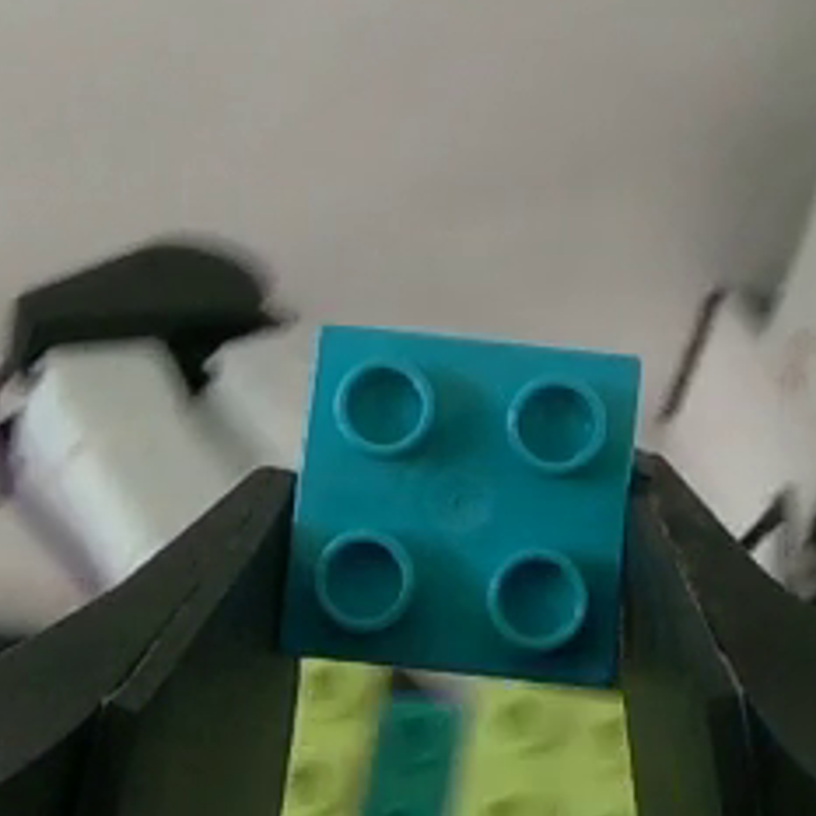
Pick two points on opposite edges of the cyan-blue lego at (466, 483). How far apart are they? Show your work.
Real span ≈ 3.1 cm
Edges: (447, 667), (482, 340)
Apparent span = √((482 - 447)² + (667 - 340)²) = 329 px
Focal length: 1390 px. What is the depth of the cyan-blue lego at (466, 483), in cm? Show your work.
Depth = focal length · real span / apparent span = 1390 · 3.1 / 329 = 13.1 cm
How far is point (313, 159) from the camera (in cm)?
75.1
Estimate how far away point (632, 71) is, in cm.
76.2
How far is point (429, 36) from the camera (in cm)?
73.3
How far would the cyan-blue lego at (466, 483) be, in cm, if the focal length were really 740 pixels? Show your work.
Depth = focal length · real span / apparent span = 740 · 3.1 / 329 = 7.0 cm
